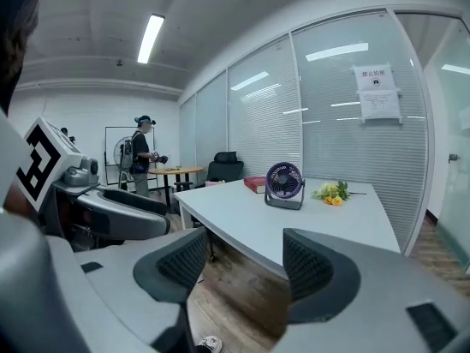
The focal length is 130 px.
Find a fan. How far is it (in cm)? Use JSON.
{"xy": [283, 178], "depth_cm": 53.4}
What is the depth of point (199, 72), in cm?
252.1
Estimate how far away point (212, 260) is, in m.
1.082
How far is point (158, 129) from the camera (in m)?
3.243
